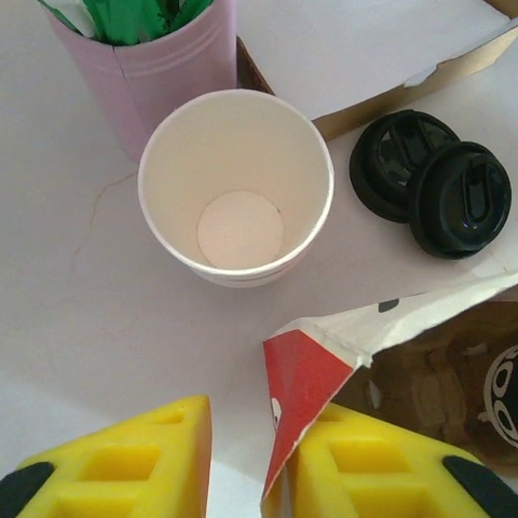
(1) Swinging the camera right or left: which one points it more away from the black lid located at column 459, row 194?
[A] right
[B] left
Solution: B
(2) Which is horizontally closer to the left edge of the image, the paper cup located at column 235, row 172 or the black lid?
[A] the black lid
[B] the paper cup
Solution: B
